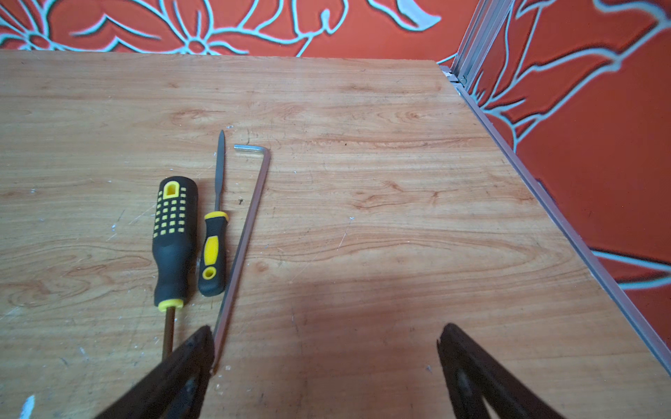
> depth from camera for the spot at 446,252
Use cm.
19.3 centimeters.
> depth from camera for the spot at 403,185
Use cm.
23.4 centimeters.
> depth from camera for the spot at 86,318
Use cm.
15.0 centimeters.
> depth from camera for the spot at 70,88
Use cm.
29.7 centimeters.
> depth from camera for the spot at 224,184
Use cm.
22.0 centimeters.
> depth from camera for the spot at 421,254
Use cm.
19.1 centimeters.
